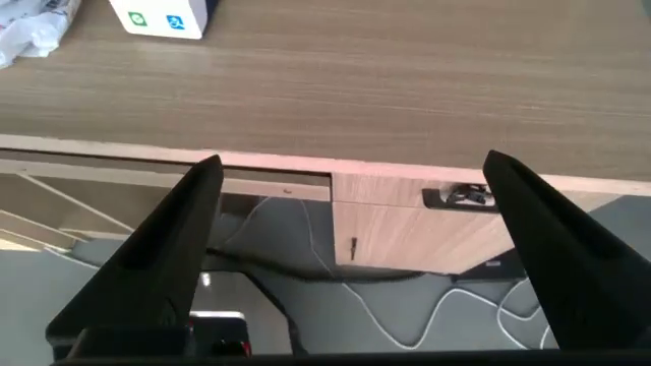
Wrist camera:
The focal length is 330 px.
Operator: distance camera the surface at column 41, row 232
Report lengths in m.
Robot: Roughly 0.917m.
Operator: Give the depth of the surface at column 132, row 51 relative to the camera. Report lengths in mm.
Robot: Roughly 368mm.
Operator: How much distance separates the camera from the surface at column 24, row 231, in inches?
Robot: Roughly 34.4in.
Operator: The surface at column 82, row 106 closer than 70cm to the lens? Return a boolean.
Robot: True
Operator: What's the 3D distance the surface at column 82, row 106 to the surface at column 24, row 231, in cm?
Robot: Roughly 79.4cm.
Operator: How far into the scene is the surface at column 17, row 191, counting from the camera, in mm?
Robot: Roughly 799mm.
